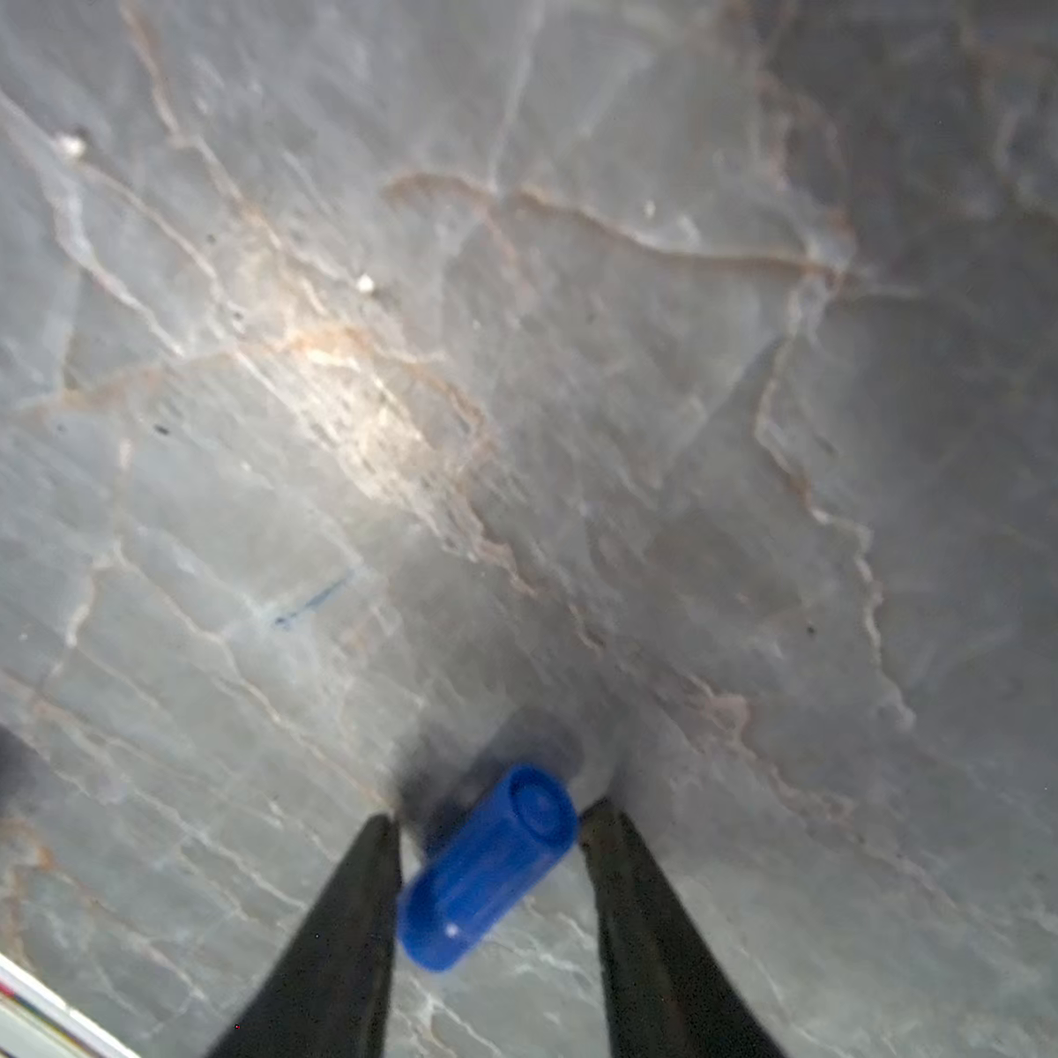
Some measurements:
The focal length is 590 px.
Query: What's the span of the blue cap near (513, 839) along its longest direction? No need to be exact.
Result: 4 cm.
